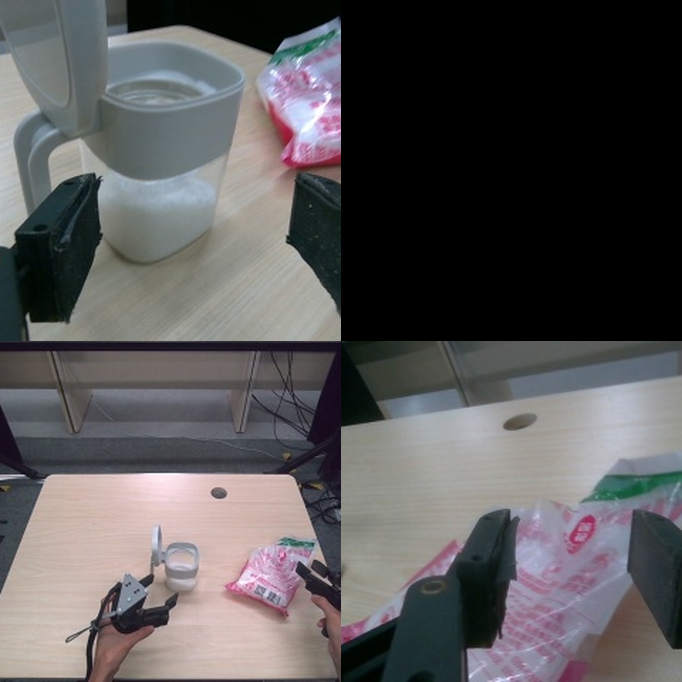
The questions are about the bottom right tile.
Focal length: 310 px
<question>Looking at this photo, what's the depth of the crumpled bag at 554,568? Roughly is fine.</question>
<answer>Roughly 0.18 m.</answer>
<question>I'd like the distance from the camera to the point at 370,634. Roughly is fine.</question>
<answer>Roughly 0.07 m.</answer>
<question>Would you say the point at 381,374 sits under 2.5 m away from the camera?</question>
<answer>Yes.</answer>
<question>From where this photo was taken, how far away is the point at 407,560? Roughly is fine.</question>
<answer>Roughly 0.28 m.</answer>
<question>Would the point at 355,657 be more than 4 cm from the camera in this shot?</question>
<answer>Yes.</answer>
